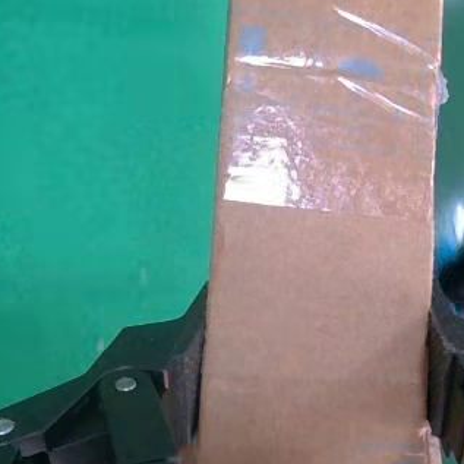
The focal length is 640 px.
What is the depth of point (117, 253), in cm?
63.5
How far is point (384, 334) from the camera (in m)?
0.142
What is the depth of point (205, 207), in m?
0.675
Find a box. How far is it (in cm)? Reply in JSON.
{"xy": [316, 463], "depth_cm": 13.8}
